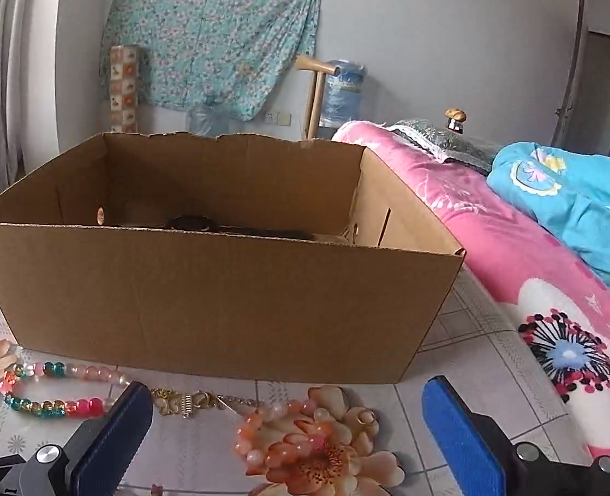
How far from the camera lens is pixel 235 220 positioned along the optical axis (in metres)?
0.401

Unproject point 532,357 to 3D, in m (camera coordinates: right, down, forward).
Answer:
(0.209, 0.091, 0.241)

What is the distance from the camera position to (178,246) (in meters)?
0.153

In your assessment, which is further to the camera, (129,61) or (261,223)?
(129,61)

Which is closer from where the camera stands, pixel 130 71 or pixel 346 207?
pixel 346 207

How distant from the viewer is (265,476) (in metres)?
0.155

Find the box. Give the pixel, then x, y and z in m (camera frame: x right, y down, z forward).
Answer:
(213, 307), at (-0.050, 0.032, 0.176)

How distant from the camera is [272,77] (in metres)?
1.947

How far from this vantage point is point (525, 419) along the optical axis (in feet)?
0.611

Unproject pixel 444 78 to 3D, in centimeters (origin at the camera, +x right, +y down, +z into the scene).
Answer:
(100.1, -123.8, 204.8)

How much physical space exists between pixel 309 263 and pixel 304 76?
84.54 inches

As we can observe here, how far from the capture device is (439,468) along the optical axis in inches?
6.60

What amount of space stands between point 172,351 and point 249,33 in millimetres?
2156

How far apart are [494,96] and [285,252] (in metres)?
2.750

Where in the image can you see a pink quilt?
[589, 340]

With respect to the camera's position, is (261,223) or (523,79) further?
(523,79)

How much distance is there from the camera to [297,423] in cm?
18.9

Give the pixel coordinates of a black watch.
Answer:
(202, 223)

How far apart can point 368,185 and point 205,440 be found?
27.5cm

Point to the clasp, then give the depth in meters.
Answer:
(185, 402), 0.189 meters

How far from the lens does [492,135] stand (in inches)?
90.48

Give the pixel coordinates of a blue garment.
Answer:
[605, 225]
